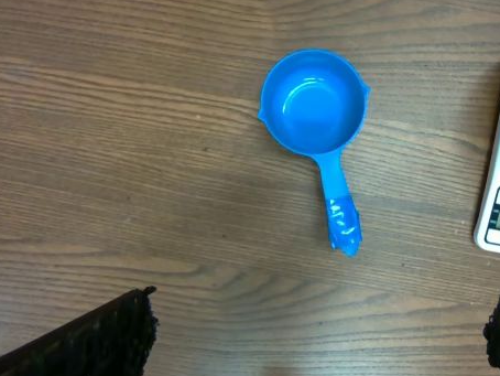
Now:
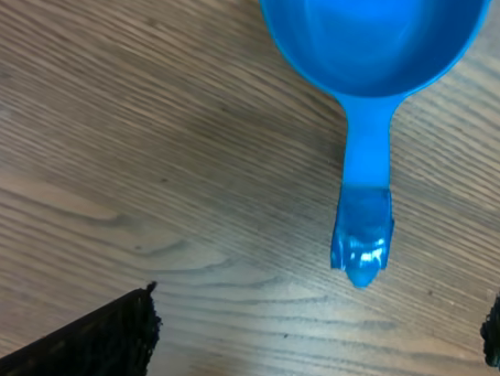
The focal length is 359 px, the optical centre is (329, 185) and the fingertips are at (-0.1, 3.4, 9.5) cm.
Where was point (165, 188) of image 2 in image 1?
[225, 240]
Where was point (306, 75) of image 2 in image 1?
[292, 149]
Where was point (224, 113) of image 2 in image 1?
[252, 186]
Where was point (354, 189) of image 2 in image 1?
[330, 200]
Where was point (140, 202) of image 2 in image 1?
[211, 254]
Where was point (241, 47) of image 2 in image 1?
[255, 149]
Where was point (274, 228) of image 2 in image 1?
[296, 248]
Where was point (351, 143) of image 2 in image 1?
[324, 177]
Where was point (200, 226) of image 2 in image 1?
[250, 259]
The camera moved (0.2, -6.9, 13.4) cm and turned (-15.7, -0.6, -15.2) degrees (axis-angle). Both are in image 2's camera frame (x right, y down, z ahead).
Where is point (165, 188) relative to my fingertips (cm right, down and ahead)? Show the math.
Same point in image 1: (225, 240)
Lens distortion: small
Without the rotation = (225, 240) rotated by (15.7, 0.6, 15.2) degrees = (231, 113)
Disparity in y = 113 − 188 = -75 px
Pixels from centre = 113 − 185 = -72 px
Depth = (focal length × move down − pixels from centre × move ahead) / disparity = (359 × (-6.9) − (-72) × 13.4) / (-75) = (-2477.1 − (-964.8)) / (-75) = -1512.3 / (-75) = 20.2 cm
Right of the camera = (x − centre x) × depth / focal length = (165 − 329) × 20.2 / 359 = -9.2 cm
Down from the camera = (y − centre y) × depth / focal length = (188 − 185) × 20.2 / 359 = 0.2 cm
From the fingertips = (right, down, depth) − fingertips = (-9.2, 0.2, 20.2) − (-0.1, 3.4, 9.5) = (-9.1, -3.2, 10.7) cm
Would closing now pinch that exact spot? no
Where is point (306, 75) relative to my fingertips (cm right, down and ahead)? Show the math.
Same point in image 1: (292, 149)
Lens distortion: small
Without the rotation = (292, 149) rotated by (15.7, 0.6, 15.2) degrees = (318, 37)
Disparity in y = 37 − 75 = -38 px
Pixels from centre = 37 − 185 = -148 px
Depth = (focal length × move down − pixels from centre × move ahead) / disparity = (359 × (-6.9) − (-148) × 13.4) / (-38) = (-2477.1 − (-1983.2)) / (-38) = -493.9 / (-38) = 13.0 cm
Right of the camera = (x − centre x) × depth / focal length = (306 − 329) × 13.0 / 359 = -0.8 cm
Down from the camera = (y − centre y) × depth / focal length = (75 − 185) × 13.0 / 359 = -4.0 cm
From the fingertips = (right, down, depth) − fingertips = (-0.8, -4.0, 13.0) − (-0.1, 3.4, 9.5) = (-0.7, -7.4, 3.5) cm
Would closing now pinch that exact spot? no
